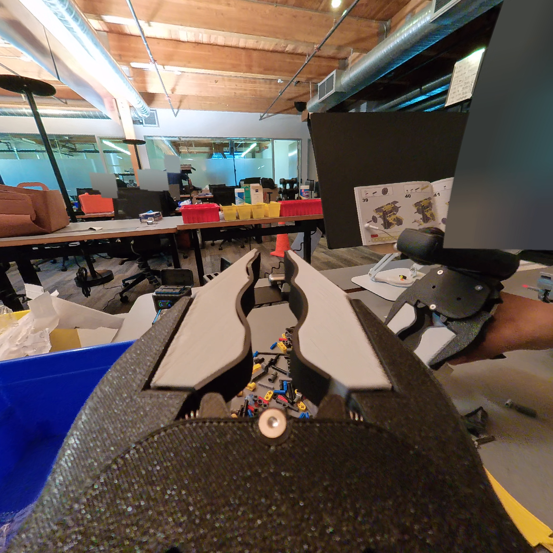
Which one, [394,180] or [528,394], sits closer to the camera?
[528,394]

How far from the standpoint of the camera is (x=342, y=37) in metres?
3.723

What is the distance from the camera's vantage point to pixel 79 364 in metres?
0.253

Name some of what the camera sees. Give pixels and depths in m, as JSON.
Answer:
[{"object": "open instruction booklet", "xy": [398, 209], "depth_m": 0.499}, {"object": "blue bin", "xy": [45, 404], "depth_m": 0.254}]

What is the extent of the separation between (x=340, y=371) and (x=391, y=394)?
0.046ft

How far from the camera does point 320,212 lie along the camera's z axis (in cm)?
189.2

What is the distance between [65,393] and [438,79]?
7.076m

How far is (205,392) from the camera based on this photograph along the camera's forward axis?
63 mm

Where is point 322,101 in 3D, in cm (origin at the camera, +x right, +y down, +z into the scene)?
(95.4, -366.1, 484.7)

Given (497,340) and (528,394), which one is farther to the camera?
(528,394)

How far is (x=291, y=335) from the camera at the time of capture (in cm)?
41.4

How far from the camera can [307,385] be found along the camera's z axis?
73 millimetres

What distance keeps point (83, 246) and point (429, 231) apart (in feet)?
6.178

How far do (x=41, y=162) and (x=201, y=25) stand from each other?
4.257m

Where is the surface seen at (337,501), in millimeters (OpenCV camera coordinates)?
(11, 40, 41)

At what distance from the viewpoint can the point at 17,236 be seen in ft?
4.775

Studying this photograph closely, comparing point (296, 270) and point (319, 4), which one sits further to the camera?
point (319, 4)

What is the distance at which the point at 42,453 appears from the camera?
248 mm
